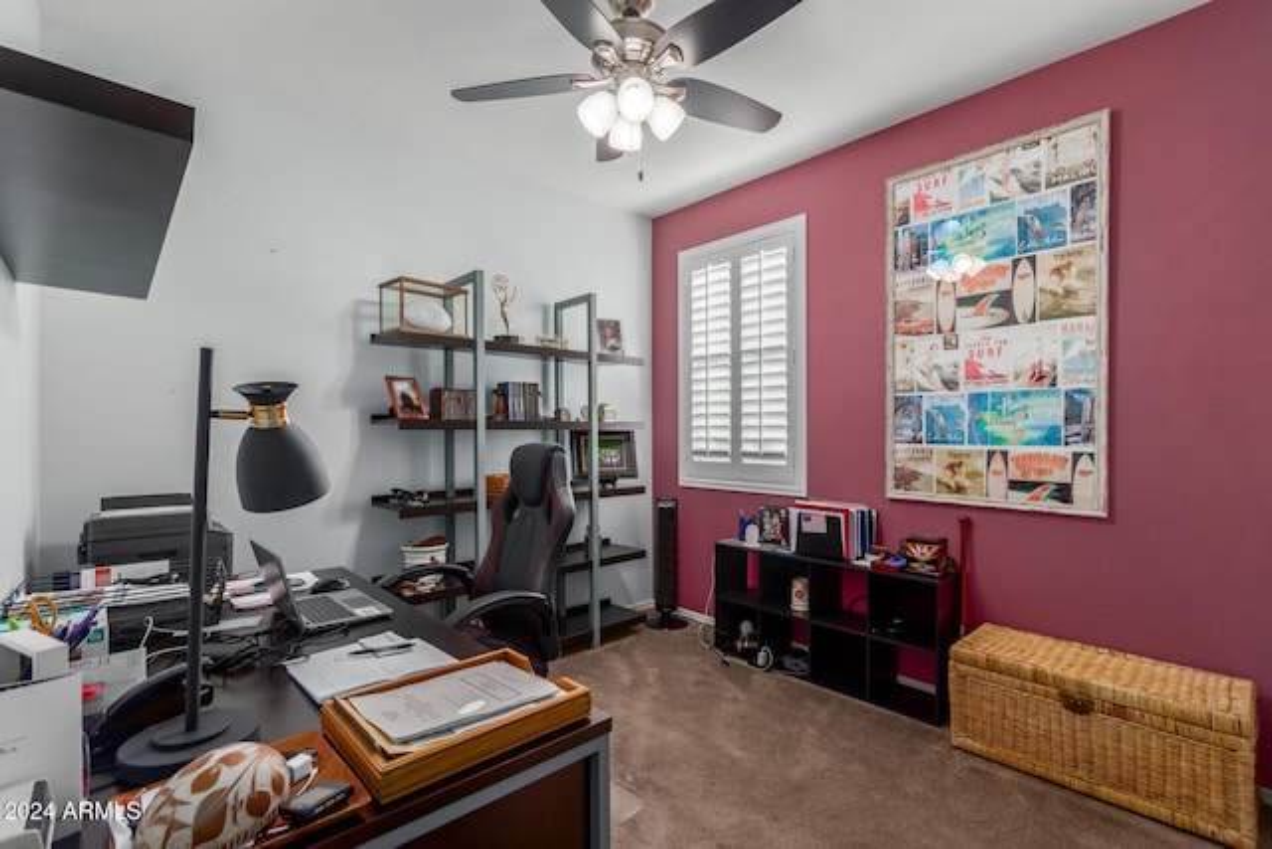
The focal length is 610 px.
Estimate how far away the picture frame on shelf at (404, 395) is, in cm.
307.4
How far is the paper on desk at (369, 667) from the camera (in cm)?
130.8
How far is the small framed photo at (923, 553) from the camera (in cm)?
275.6
